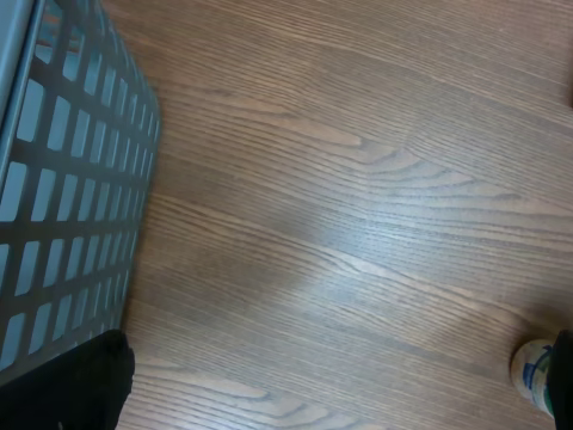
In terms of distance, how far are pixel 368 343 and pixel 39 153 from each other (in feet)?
1.10

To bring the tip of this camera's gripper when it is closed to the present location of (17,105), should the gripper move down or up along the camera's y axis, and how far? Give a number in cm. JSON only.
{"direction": "up", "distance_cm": 7.2}

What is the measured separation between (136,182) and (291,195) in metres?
0.15

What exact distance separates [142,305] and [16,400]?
361mm

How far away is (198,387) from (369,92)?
356 mm

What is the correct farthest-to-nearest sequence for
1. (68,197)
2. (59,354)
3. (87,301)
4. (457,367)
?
(457,367)
(87,301)
(59,354)
(68,197)

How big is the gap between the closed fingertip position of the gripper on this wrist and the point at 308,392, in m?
0.34

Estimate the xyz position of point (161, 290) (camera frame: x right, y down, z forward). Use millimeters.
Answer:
(-126, 77, 408)

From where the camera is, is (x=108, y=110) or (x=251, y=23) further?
(x=251, y=23)

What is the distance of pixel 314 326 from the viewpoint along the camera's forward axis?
0.40m

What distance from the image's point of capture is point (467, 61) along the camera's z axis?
16.14 inches

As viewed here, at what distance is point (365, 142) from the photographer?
40.9cm

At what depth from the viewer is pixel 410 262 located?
404 mm

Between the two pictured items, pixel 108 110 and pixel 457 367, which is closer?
pixel 108 110

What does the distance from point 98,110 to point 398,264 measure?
1.001 feet

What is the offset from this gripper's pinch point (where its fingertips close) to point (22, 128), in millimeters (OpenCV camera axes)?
(-113, -69, 69)

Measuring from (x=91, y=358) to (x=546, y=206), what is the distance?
460mm

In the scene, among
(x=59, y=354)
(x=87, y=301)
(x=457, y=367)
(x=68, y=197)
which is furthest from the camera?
(x=457, y=367)

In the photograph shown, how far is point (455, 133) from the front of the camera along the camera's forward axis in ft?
1.34

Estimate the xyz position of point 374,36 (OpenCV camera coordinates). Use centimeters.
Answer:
(9.6, -19.4, 41.2)

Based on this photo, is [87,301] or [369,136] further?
[369,136]

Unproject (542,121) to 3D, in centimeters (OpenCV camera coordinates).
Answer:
(28.6, -10.5, 40.7)

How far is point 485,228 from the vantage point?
0.40 m

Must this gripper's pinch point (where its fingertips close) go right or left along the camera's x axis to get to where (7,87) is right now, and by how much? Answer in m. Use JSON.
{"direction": "left", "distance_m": 0.101}

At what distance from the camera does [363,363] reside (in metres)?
0.40

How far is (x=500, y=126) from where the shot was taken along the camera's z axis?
1.336 feet

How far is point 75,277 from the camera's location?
25.1 cm
